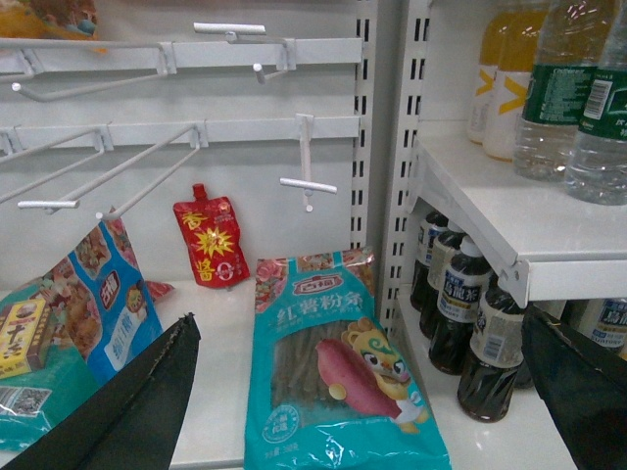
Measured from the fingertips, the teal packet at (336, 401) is 34.5 cm away.
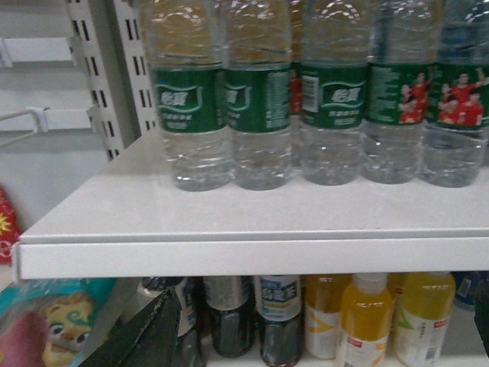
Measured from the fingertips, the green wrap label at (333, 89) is 26.7 cm away.
